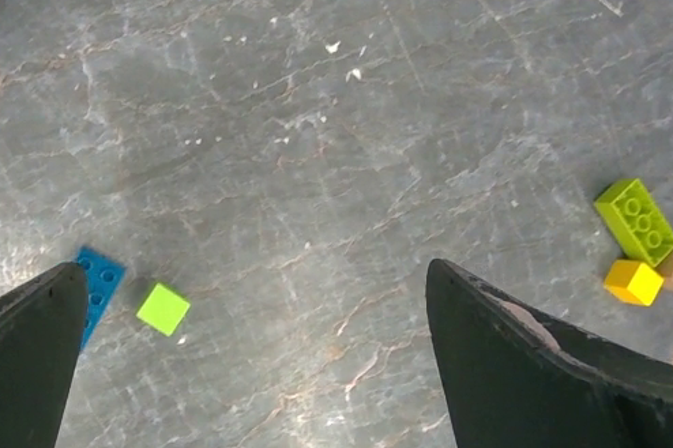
Input: distance camera the small yellow cube at x=635, y=282
Measure in meters. A rough figure will do.
Output: 0.44 metres.
Input: Do you know how wide the lime-green studded toy brick at x=627, y=207 is, in meters? A rough figure will do.
Output: 0.04 metres.
Input: Who's closer to the camera, the lime-green studded toy brick at x=627, y=207 or the blue block?
Output: The blue block.
Input: Next: overall length of the lime-green studded toy brick at x=627, y=207. Measure in meters. A rough figure will do.
Output: 0.07 metres.
